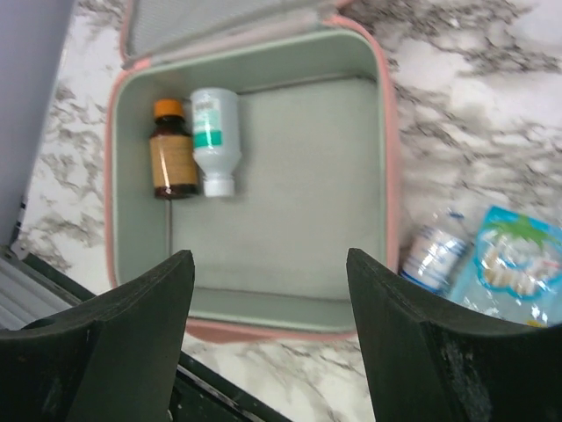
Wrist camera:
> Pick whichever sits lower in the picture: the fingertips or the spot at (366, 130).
The fingertips
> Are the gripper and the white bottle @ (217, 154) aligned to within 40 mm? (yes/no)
No
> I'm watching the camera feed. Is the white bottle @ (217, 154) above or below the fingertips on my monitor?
Above
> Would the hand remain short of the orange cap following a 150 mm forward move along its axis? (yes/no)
Yes
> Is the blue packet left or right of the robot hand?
Right
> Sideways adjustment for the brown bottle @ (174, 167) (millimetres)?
Left: 99 mm
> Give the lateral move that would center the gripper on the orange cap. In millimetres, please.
Left: 112 mm
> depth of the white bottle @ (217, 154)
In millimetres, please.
317 mm
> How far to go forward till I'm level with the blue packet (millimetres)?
43 mm
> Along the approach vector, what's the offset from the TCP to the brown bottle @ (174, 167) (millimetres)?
171 mm
